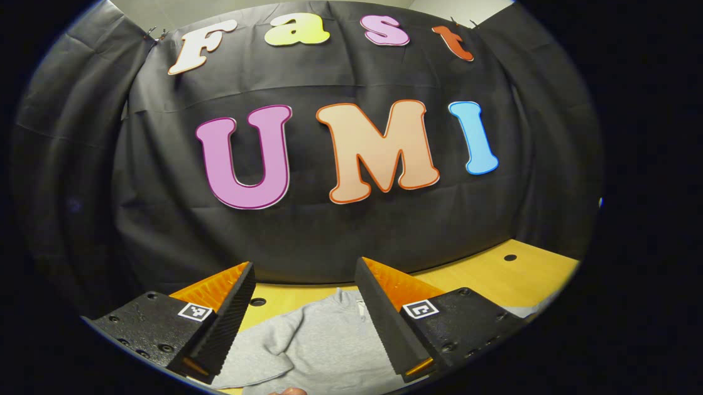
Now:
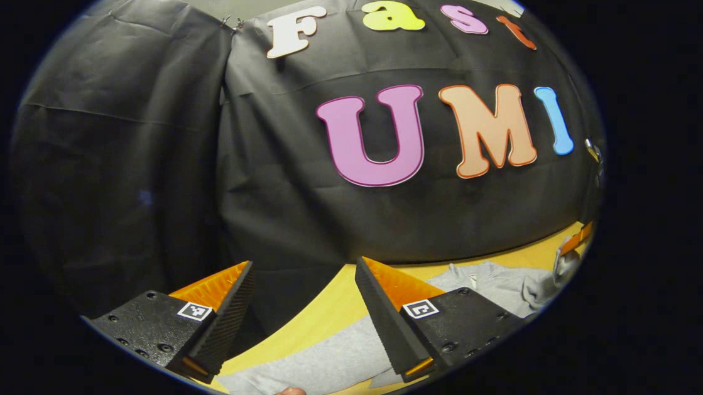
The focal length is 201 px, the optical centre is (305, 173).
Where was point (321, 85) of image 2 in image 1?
[204, 104]
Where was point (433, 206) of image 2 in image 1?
[308, 230]
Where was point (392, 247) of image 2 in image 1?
[271, 268]
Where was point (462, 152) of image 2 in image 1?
[336, 176]
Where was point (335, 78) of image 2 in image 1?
[217, 98]
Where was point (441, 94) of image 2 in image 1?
[318, 114]
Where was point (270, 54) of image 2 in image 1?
[171, 70]
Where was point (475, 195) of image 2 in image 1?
[357, 220]
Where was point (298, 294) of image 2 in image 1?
hidden
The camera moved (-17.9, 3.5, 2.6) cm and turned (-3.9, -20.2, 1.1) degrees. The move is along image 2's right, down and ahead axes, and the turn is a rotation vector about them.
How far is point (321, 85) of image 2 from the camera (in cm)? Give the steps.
In image 1: (204, 104)
Lens distortion: too large to triangulate
Estimated depth ≈ 60.1 cm
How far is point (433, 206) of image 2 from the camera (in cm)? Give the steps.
In image 1: (308, 230)
Lens distortion: too large to triangulate
Estimated depth ≈ 51.1 cm
